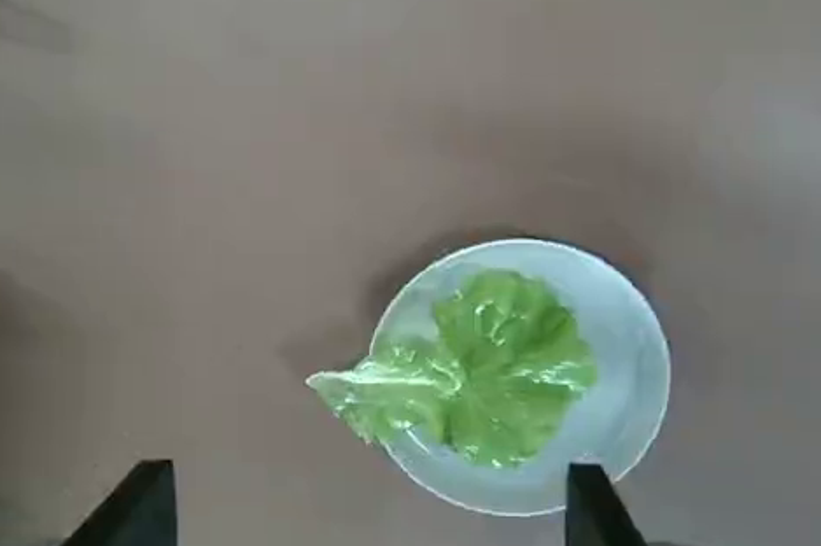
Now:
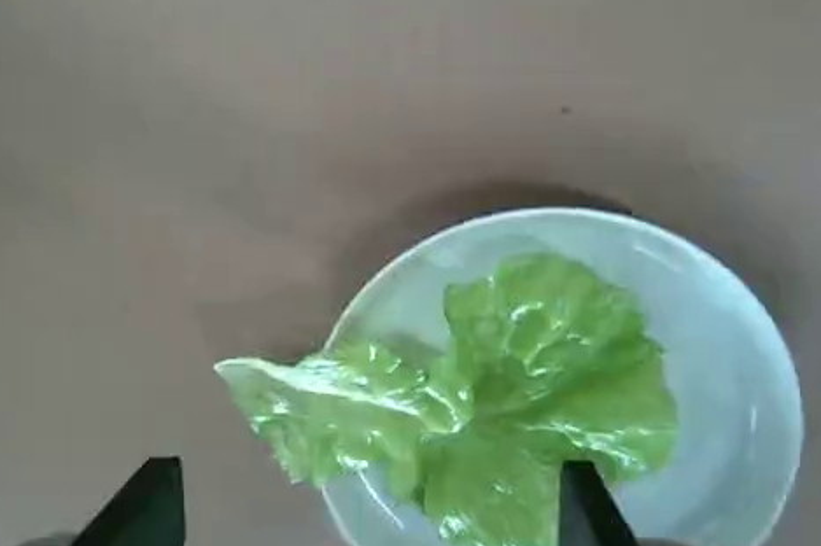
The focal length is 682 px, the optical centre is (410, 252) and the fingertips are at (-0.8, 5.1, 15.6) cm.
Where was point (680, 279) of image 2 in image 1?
[574, 269]
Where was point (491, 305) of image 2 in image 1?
[462, 308]
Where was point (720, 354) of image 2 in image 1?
[610, 310]
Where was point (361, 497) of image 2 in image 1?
[410, 445]
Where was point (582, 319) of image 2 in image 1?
[518, 304]
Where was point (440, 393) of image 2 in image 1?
[442, 367]
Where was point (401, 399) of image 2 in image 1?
[421, 377]
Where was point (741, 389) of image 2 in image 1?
[628, 329]
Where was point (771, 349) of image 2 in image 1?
[637, 302]
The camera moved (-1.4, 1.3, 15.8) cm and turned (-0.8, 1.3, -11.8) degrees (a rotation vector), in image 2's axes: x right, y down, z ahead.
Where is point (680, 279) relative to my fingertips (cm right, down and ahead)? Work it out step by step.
Same point in image 1: (574, 269)
Lens distortion: small
Without the rotation = (574, 269) rotated by (0.8, -1.3, 11.8) degrees = (552, 291)
Disparity in x = 552 - 680 = -128 px
Pixels from centre = 552 - 410 = 142 px
Depth = (focal length × move right - pixels from centre × move ahead) / disparity = (682 × (-1.4) - 142 × 15.8) / (-128) = (-954.8 - 2243.6) / (-128) = -3198.4 / (-128) = 25.0 cm
Right of the camera = (x - centre x) × depth / focal length = (680 - 410) × 25.0 / 682 = 9.9 cm
Down from the camera = (y - centre y) × depth / focal length = (279 - 252) × 25.0 / 682 = 1.0 cm
Offset = (right, down, depth) - fingertips = (9.9, 1.0, 25.0) - (-0.8, 5.1, 15.6) = (10.7, -4.1, 9.4) cm
Between the fingers? no
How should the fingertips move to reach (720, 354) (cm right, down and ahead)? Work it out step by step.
Same point in image 1: (610, 310)
Lens distortion: small
Without the rotation = (610, 310) rotated by (0.8, -1.3, 11.8) degrees = (578, 338)
Disparity in x = 578 - 720 = -142 px
Pixels from centre = 578 - 410 = 168 px
Depth = (focal length × move right - pixels from centre × move ahead) / disparity = (682 × (-1.4) - 168 × 15.8) / (-142) = (-954.8 - 2654.4) / (-142) = -3609.2 / (-142) = 25.4 cm
Right of the camera = (x - centre x) × depth / focal length = (720 - 410) × 25.4 / 682 = 11.5 cm
Down from the camera = (y - centre y) × depth / focal length = (354 - 252) × 25.4 / 682 = 3.8 cm
Offset = (right, down, depth) - fingertips = (11.5, 3.8, 25.4) - (-0.8, 5.1, 15.6) = (12.3, -1.3, 9.8) cm
Between the fingers? no
